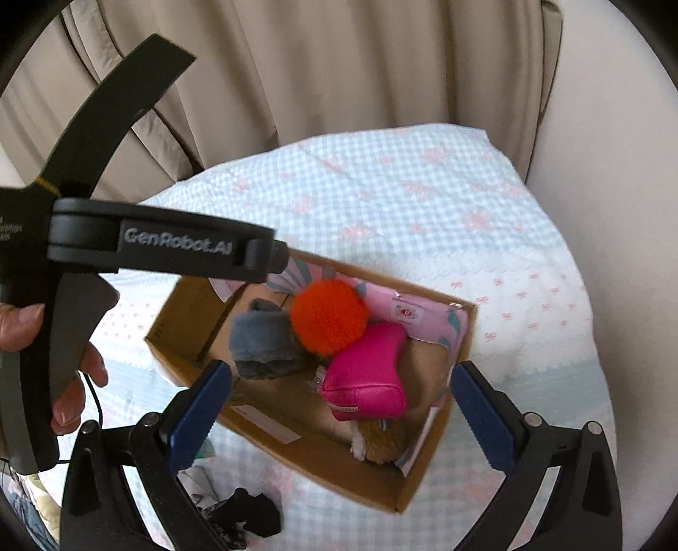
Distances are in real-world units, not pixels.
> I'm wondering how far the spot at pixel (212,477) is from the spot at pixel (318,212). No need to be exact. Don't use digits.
forty-two centimetres
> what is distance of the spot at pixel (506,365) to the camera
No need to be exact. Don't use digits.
twenty-three centimetres
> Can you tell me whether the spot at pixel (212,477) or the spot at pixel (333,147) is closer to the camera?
the spot at pixel (212,477)
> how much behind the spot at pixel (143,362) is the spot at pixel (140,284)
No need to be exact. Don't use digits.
eleven centimetres
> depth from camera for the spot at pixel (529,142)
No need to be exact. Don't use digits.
forty-five centimetres
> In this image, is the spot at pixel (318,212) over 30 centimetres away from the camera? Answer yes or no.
yes
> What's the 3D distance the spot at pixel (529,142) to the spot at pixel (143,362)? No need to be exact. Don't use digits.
ninety-seven centimetres
